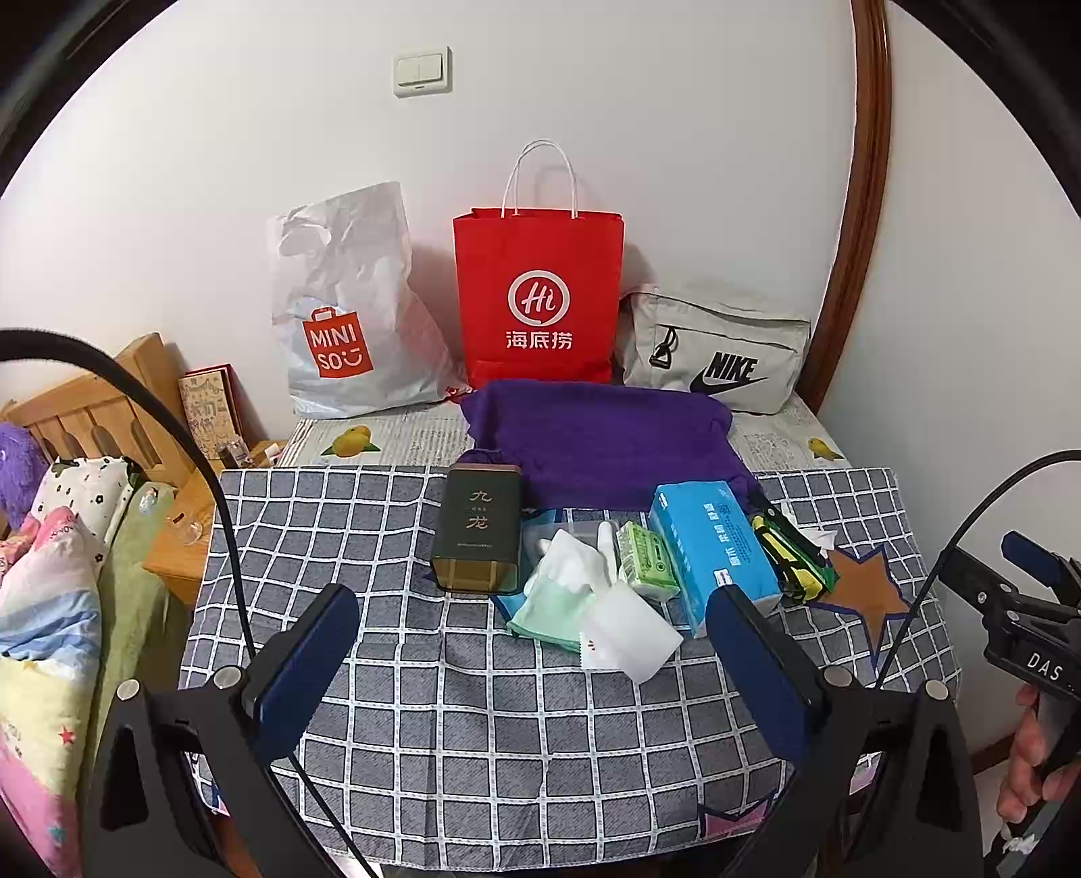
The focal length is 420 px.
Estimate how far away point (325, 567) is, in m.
0.40
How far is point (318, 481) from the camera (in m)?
0.46
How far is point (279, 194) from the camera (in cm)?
49.2
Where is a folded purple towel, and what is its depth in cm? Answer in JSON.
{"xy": [602, 440], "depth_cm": 55.5}
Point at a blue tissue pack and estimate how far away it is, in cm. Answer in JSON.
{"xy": [717, 551], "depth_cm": 35.8}
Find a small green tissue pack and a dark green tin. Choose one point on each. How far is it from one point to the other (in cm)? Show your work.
Small green tissue pack: pixel (647, 561), depth ≈ 37.5 cm
Dark green tin: pixel (478, 531), depth ≈ 36.8 cm
Difference across the image ≈ 16.0 cm
Depth difference = 37.5 − 36.8 = 0.7 cm
Distance = √(difference across the image² + depth difference²) = √(16.0² + 0.7²) = 16.0 cm
